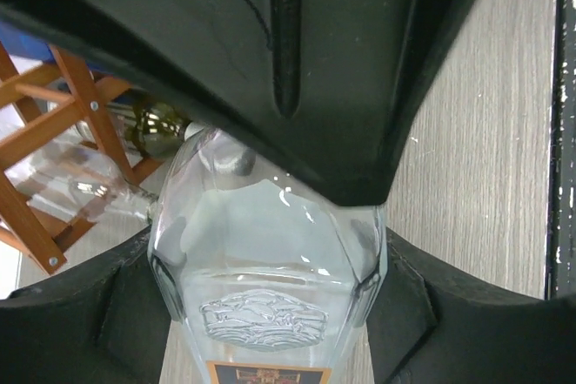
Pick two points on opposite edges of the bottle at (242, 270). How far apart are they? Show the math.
Physical size ~ 6.5 cm
Endpoints: (152, 227), (363, 328)
Size in pixels = sqrt((363 - 152)**2 + (328 - 227)**2) = 234 px
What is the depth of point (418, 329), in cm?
7.6
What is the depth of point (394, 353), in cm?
9.3
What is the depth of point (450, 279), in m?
0.083
